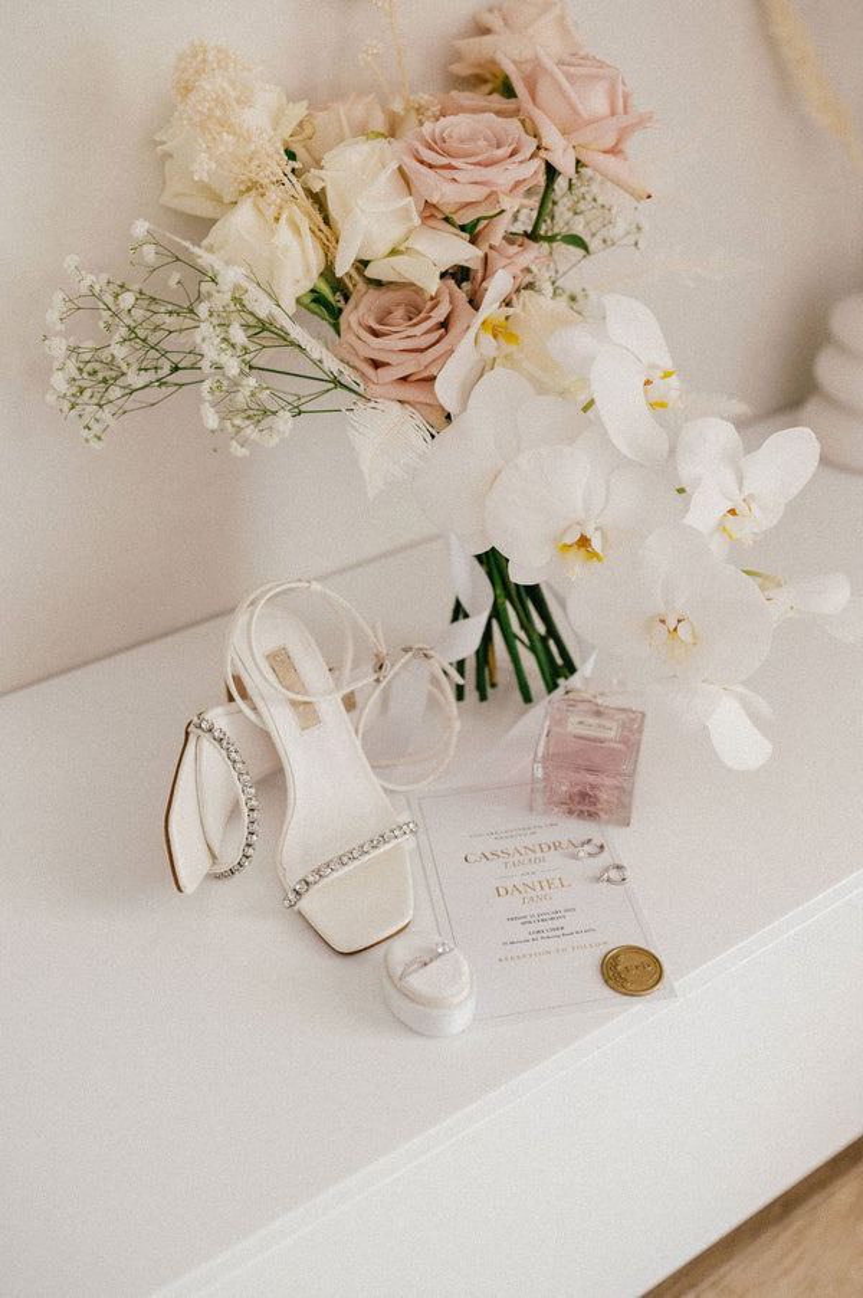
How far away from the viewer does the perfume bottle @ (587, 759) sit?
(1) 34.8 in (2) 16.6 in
(1) 34.8 in
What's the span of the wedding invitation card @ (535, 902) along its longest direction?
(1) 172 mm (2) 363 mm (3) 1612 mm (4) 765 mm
(1) 172 mm
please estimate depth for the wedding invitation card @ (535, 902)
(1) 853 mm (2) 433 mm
(1) 853 mm
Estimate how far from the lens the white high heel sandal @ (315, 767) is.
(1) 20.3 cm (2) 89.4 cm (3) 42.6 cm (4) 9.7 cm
(2) 89.4 cm
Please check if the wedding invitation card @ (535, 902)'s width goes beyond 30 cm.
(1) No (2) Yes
(1) No
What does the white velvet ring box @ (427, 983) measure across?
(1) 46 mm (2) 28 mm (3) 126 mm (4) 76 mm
(1) 46 mm
